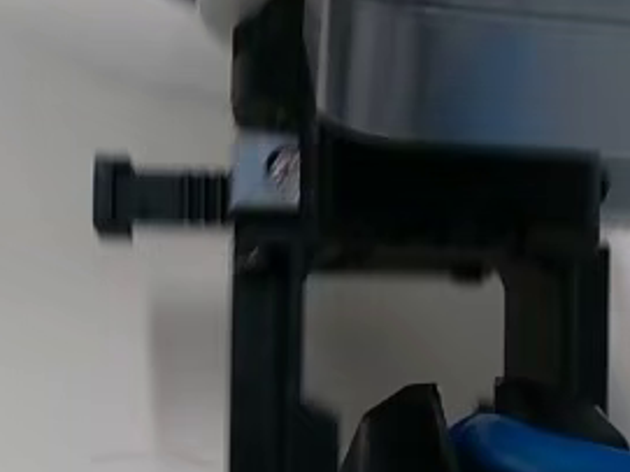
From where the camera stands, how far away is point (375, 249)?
12.0 centimetres

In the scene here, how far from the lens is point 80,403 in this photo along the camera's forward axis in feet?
0.575

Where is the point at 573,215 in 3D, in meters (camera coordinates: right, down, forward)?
(0.033, -0.003, 0.117)

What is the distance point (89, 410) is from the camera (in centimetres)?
17.4

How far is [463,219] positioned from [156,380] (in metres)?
0.085

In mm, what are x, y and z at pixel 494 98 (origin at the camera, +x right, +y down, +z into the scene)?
(16, -12, 81)

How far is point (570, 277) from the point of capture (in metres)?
0.129

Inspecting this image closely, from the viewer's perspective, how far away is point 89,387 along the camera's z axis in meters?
0.177

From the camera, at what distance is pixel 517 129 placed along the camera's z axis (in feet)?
0.271

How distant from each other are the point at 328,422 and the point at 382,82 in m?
0.063

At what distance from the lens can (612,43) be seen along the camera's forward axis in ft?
0.254

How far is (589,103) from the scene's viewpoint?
81 millimetres

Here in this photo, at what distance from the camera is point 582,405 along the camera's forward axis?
8.2cm

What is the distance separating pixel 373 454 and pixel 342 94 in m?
0.032

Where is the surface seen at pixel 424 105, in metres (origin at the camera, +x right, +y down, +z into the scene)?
(0.010, -0.011, 0.082)
